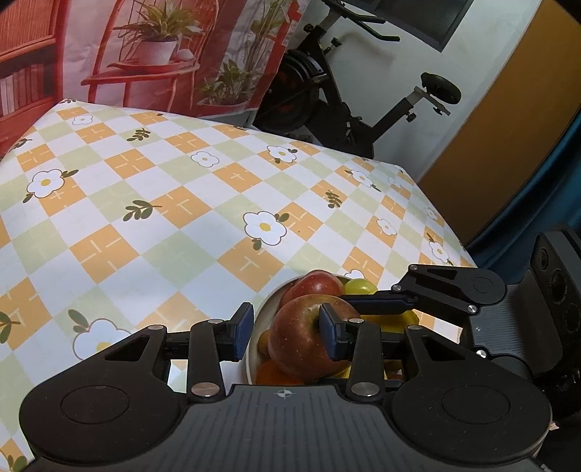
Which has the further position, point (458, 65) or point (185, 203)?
point (458, 65)

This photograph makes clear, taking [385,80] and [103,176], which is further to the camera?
[385,80]

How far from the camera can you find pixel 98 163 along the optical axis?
0.291 m

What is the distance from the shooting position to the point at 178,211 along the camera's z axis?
0.298 metres

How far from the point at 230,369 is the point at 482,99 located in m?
1.034

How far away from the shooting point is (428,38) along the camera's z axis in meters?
1.005

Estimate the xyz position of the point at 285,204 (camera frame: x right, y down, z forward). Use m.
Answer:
(0.001, -0.058, 0.385)

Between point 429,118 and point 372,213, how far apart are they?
3.874 ft

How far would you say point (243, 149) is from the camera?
443 mm

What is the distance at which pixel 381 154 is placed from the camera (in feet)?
4.855

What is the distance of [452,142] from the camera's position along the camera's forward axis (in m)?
0.789

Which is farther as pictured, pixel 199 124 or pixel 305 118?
pixel 305 118

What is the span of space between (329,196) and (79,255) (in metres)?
0.373

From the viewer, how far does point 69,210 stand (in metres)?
0.231

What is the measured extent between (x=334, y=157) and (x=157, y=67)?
645 mm

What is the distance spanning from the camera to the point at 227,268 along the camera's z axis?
0.908 ft

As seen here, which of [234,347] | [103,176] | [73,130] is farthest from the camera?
[73,130]

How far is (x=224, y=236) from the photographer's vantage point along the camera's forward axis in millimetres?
303

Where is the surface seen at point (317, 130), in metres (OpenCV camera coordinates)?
(0.174, -0.614, 1.355)

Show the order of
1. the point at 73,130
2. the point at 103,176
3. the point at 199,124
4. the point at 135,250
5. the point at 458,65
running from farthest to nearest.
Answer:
the point at 458,65, the point at 199,124, the point at 73,130, the point at 103,176, the point at 135,250

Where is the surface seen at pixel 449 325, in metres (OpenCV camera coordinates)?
(0.252, 0.123, 0.350)

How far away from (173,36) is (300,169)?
25.87 inches

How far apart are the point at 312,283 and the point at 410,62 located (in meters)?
1.505
